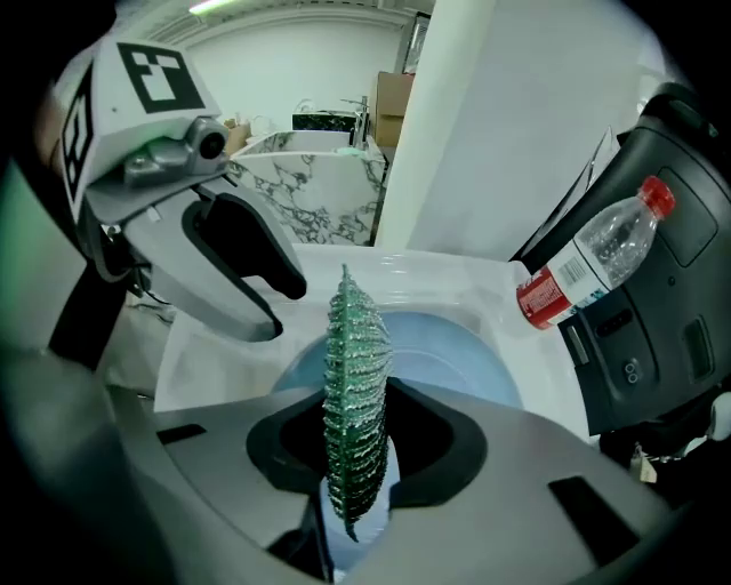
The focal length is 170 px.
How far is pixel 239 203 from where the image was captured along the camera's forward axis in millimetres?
97

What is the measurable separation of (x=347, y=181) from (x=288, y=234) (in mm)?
275

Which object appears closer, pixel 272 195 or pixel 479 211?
pixel 479 211

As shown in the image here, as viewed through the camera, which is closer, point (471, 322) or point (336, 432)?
point (336, 432)

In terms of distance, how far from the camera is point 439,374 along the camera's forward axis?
163 millimetres

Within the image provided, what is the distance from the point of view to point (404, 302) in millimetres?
192

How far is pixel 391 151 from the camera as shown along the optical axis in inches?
30.90

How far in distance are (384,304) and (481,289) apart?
0.14 m

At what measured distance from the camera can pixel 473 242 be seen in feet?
0.86

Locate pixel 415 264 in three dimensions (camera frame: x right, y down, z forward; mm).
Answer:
(59, -35, 208)

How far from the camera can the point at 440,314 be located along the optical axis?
0.632ft

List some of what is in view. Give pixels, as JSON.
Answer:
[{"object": "green mesh scrubber", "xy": [356, 378]}]

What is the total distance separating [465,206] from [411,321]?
176 millimetres

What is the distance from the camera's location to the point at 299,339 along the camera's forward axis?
167mm

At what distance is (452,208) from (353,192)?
0.34m

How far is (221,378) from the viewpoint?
0.13 m

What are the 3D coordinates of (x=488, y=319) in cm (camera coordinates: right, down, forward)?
(15.4, 3.4, 19.4)

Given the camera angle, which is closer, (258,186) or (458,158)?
(458,158)
